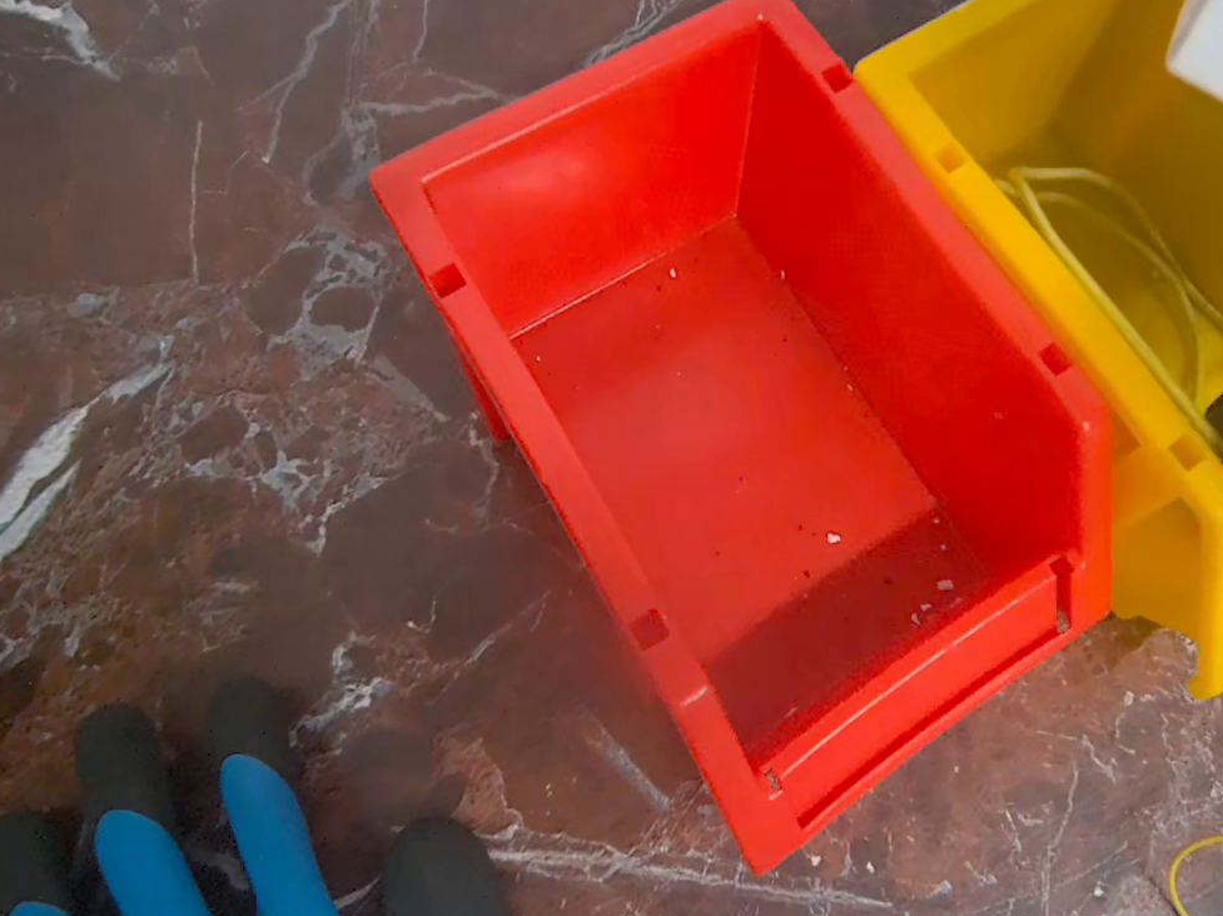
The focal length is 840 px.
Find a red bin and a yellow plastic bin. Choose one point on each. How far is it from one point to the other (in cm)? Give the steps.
Red bin: at (804, 422), depth ≈ 27.3 cm
Yellow plastic bin: at (1029, 83), depth ≈ 27.6 cm
Offset across the image ≈ 12.8 cm
Depth offset = 27.6 - 27.3 = 0.3 cm
Distance = sqrt(offset across the image^2 + depth offset^2) = sqrt(12.8^2 + 0.3^2) = 12.8 cm
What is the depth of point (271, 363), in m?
0.269
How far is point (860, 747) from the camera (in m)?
0.211
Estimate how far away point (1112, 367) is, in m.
0.198
